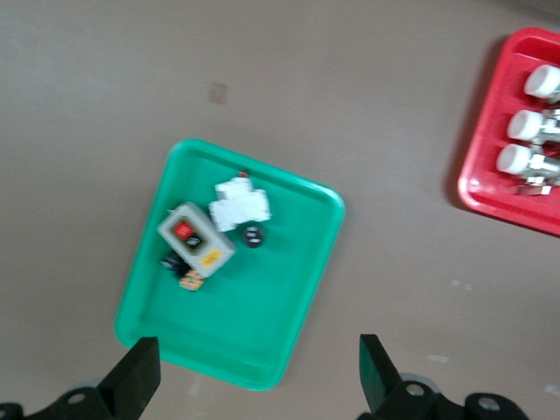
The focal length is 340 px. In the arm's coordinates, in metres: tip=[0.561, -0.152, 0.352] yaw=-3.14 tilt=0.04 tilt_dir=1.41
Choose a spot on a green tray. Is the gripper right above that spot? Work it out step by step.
Green tray: at (232, 330)
Spot straight below the gripper: (277, 225)
Error right in the picture ~ -0.075 m
Error up in the picture ~ -0.166 m
Picture right, in the arm's axes = (cos(yaw), sin(yaw)) = (cos(-3.14), sin(-3.14)) = (-1.000, -0.002)
Picture up, in the arm's axes = (-sin(yaw), cos(yaw)) = (0.002, -1.000)
Move = error right * picture right + error up * picture up = -0.075 * (-1.000, -0.002) + (-0.166) * (0.002, -1.000) = (0.075, 0.166) m
Goal = tip + move = (0.561, -0.152) + (0.075, 0.166) = (0.636, 0.014) m
Distance to move = sqrt(0.075**2 + 0.166**2) = 0.182 m
Lined up (within 0.02 m)? 0.182 >= 0.02, so no
